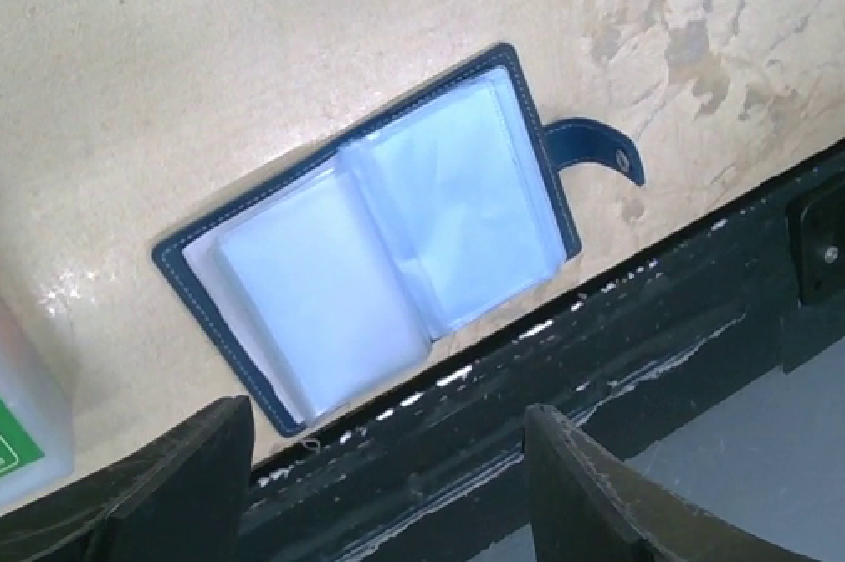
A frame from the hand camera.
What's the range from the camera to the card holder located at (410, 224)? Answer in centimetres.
28.6 centimetres

